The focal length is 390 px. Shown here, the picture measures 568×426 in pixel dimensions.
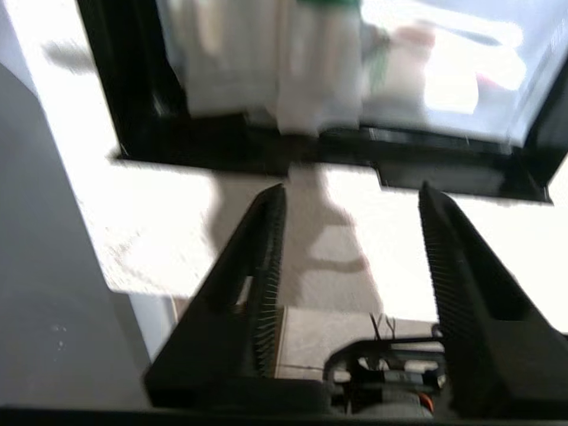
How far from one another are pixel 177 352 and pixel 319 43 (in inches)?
5.68

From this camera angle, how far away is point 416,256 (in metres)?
0.27

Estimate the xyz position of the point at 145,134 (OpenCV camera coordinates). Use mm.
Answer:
(-67, -38, 195)

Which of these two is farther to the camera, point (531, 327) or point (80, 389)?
point (80, 389)

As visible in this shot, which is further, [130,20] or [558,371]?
[130,20]

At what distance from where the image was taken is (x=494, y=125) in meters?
0.18

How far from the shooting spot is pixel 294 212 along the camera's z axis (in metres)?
0.26

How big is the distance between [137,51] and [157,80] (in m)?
0.02

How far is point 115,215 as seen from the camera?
0.904 ft

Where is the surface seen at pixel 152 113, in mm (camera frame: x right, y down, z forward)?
(-66, -51, 204)

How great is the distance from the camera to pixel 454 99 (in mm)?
178

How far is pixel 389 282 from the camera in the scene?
28.5 centimetres

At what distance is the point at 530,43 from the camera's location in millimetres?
158

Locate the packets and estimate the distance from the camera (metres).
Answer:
[309, 77], 0.181 metres

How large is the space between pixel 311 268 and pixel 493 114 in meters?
0.16

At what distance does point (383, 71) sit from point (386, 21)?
0.070 ft

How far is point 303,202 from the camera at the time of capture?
250mm

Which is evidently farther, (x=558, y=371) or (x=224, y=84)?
(x=224, y=84)
